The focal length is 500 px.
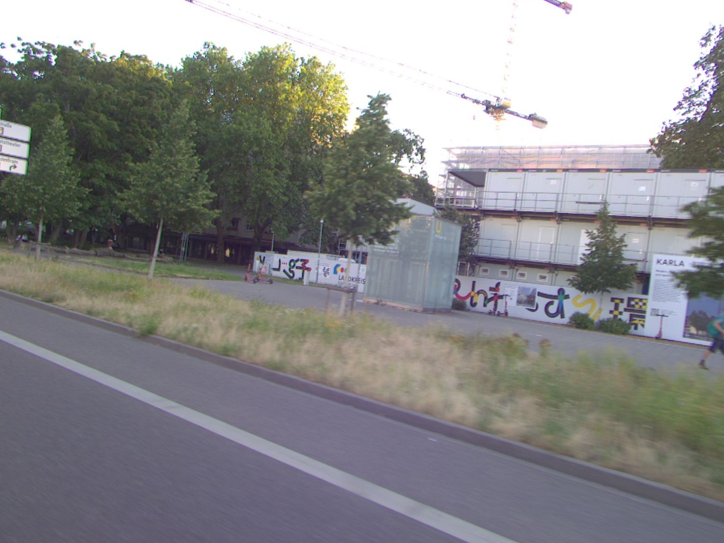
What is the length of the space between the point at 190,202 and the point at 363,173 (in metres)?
7.99

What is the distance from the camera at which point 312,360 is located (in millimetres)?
7442

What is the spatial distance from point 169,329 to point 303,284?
2468cm

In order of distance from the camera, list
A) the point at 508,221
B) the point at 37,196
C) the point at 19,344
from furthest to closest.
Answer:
the point at 508,221, the point at 37,196, the point at 19,344

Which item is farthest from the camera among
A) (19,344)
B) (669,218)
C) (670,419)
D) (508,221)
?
(508,221)

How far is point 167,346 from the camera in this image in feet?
27.7

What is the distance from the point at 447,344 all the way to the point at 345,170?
17.3ft

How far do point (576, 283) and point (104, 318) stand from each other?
2491cm

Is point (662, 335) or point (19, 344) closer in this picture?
point (19, 344)

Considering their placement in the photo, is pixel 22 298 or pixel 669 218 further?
pixel 669 218

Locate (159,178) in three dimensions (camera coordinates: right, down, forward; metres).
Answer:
(-6.93, -3.06, 17.83)

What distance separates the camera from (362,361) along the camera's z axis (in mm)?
7701

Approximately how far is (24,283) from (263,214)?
39307 millimetres

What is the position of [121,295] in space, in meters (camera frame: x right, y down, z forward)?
(-6.49, 0.63, 14.02)

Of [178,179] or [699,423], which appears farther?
[178,179]

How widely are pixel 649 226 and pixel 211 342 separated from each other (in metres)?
25.1

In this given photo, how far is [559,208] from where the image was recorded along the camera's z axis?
2880 cm

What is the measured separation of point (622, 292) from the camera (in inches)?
1042

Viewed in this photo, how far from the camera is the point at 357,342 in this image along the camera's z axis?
8.43 metres

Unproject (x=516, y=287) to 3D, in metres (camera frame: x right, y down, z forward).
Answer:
(9.05, 0.93, 28.54)

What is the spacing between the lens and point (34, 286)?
45.4 ft

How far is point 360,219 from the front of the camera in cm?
1246

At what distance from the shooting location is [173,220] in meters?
17.7
